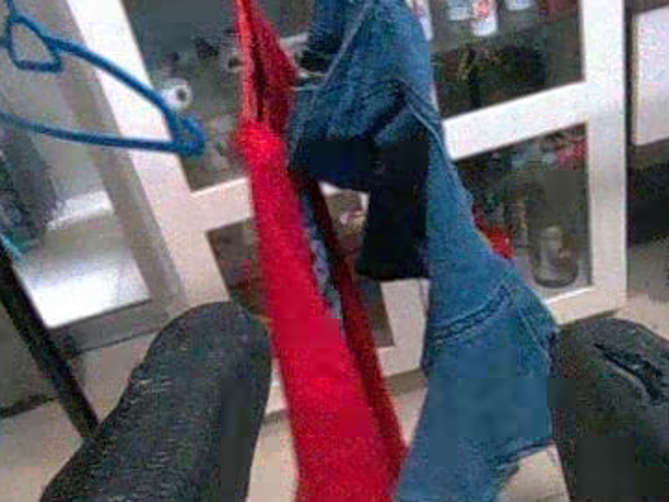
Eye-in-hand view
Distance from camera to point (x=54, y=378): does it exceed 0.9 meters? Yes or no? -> no
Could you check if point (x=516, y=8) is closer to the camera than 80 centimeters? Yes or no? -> no
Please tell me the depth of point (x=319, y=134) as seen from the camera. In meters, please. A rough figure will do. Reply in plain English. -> Point (x=319, y=134) has a depth from the camera of 0.49 meters.
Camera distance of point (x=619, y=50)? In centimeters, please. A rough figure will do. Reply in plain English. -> Point (x=619, y=50) has a depth from the camera of 103 centimeters.
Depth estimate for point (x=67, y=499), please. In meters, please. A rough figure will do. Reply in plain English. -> From where the picture was taken, point (x=67, y=499) is about 0.06 meters away.
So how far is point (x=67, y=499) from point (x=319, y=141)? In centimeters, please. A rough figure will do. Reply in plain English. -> A string stretched from point (x=67, y=499) to point (x=319, y=141) would measure 44 centimeters.
